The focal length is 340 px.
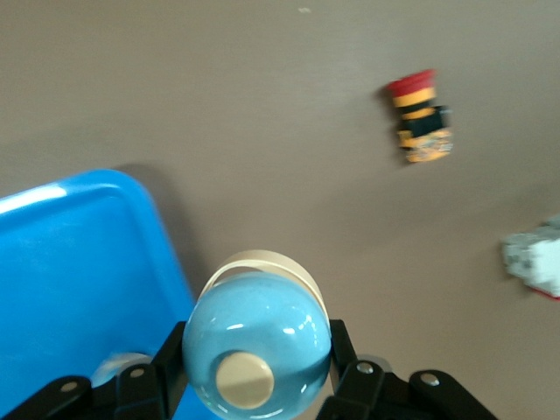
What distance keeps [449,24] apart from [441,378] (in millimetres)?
325

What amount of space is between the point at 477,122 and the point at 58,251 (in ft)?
1.337

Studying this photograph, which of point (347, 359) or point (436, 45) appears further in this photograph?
point (436, 45)

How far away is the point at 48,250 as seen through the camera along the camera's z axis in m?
0.286

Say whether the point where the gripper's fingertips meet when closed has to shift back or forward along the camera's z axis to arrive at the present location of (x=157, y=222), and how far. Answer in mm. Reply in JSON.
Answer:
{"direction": "forward", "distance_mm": 103}

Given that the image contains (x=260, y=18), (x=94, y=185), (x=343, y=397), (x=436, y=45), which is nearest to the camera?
(x=343, y=397)

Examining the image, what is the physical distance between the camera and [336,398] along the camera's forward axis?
0.091 m

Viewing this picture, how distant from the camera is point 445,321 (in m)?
0.367

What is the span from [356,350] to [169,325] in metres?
0.192

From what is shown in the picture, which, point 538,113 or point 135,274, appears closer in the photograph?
point 135,274

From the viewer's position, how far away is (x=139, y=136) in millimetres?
286

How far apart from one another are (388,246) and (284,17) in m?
0.233

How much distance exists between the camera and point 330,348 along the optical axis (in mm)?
130

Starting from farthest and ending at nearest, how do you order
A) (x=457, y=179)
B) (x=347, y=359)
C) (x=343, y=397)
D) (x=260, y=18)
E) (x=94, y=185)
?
(x=457, y=179)
(x=260, y=18)
(x=94, y=185)
(x=347, y=359)
(x=343, y=397)

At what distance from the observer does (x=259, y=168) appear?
0.307 m

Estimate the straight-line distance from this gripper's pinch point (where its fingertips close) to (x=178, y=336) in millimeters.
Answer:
41

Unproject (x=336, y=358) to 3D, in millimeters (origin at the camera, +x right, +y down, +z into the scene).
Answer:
(20, 54, 124)

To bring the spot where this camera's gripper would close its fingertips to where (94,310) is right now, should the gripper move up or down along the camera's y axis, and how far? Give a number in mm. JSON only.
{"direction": "down", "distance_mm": 29}

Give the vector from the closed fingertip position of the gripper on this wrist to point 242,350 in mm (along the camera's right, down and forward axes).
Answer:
(-3, -13, -49)

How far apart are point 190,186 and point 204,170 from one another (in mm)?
19

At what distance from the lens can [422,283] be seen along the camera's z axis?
0.354 m

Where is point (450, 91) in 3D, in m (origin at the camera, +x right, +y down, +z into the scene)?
(0.162, -0.115, 0.323)

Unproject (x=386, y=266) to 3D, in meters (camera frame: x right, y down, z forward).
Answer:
(0.106, 0.056, 0.344)

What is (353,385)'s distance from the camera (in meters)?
0.103

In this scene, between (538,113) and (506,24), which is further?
(538,113)

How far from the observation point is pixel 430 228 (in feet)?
1.133

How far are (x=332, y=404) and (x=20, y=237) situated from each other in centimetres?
30.3
